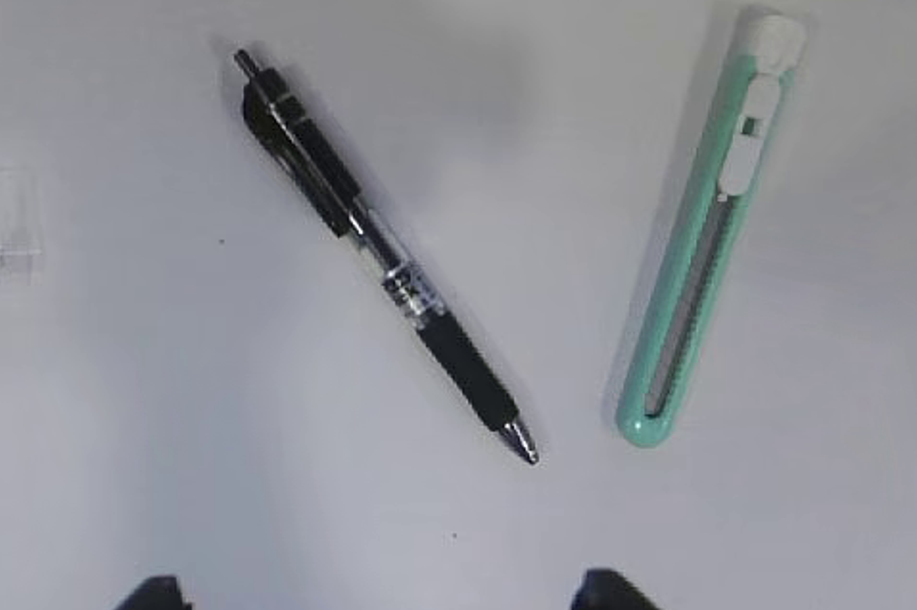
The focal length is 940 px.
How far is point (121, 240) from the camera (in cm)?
27.8
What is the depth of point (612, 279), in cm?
28.5
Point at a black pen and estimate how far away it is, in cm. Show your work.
Position in the image: (275, 117)
Endpoints: (236, 62), (524, 459)
Apparent size = sqrt((524 - 236)**2 + (459 - 62)**2) = 490 px
True size ~ 14.3 cm
Depth = focal length * true size / apparent size = 940 * 14.3 / 490 = 27.4 cm
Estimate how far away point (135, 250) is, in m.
0.28
